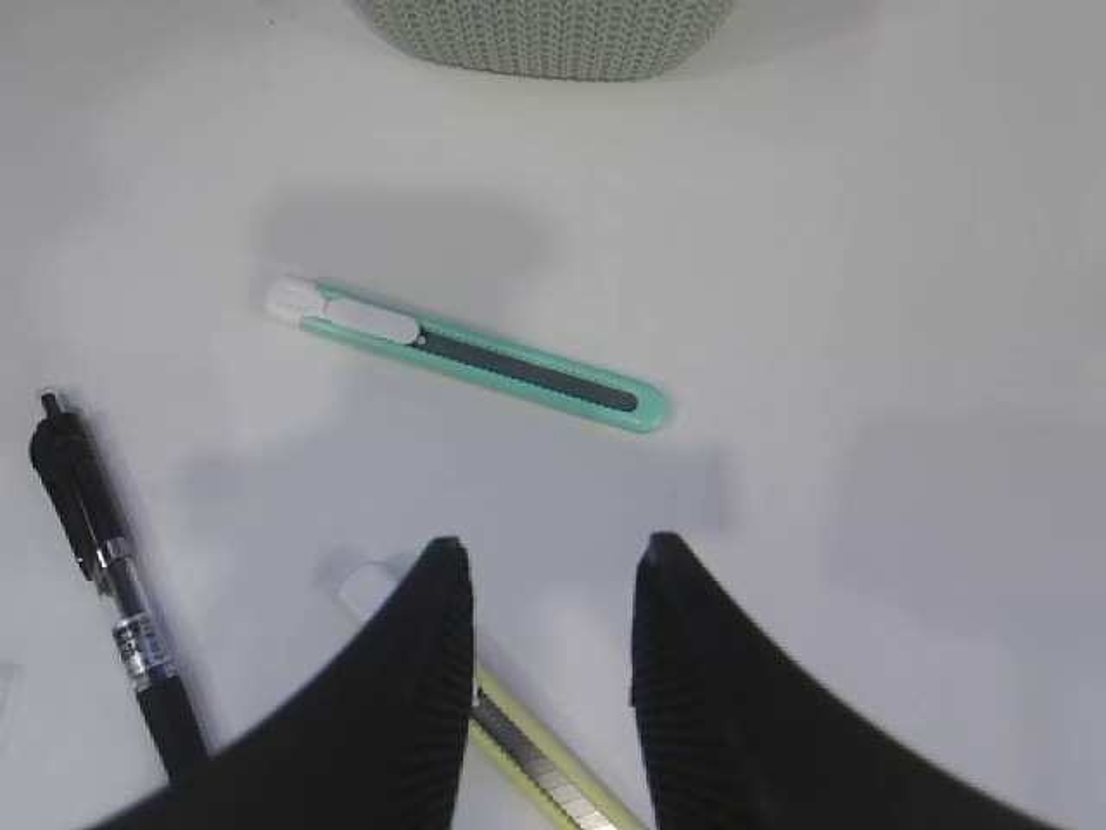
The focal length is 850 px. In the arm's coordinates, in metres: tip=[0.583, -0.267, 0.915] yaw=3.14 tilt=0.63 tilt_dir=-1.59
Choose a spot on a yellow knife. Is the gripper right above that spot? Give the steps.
Yellow knife: at (534, 751)
Spot straight below the gripper: (535, 558)
Offset right in the picture: about 0.000 m
Offset up in the picture: about -0.051 m
Picture right, in the arm's axes = (cos(yaw), sin(yaw)) = (cos(3.14), sin(3.14)) = (-1.000, 0.002)
Picture up, in the arm's axes = (-sin(yaw), cos(yaw)) = (-0.002, -1.000)
Move = offset right * picture right + offset up * picture up = 0.000 * (-1.000, 0.002) + (-0.051) * (-0.002, -1.000) = (0.000, 0.051) m
Goal = tip + move = (0.583, -0.267) + (0.000, 0.051) = (0.583, -0.216) m
Distance to move = sqrt(0.000^2 + 0.051^2) = 0.051 m
Lined up (within 0.02 m)? 0.051 >= 0.02, so no
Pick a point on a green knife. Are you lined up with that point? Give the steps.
Green knife: at (465, 353)
Spot straight below the gripper: (535, 558)
Offset right in the picture: about -0.021 m
Offset up in the picture: about 0.063 m
Picture right, in the arm's axes = (cos(yaw), sin(yaw)) = (cos(3.14), sin(3.14)) = (-1.000, 0.002)
Picture up, in the arm's axes = (-sin(yaw), cos(yaw)) = (-0.002, -1.000)
Move = offset right * picture right + offset up * picture up = -0.021 * (-1.000, 0.002) + 0.063 * (-0.002, -1.000) = (0.021, -0.063) m
Goal = tip + move = (0.583, -0.267) + (0.021, -0.063) = (0.604, -0.330) m
Distance to move = sqrt(0.021^2 + (-0.063)^2) = 0.066 m
Lined up (within 0.02 m)? 0.066 >= 0.02, so no
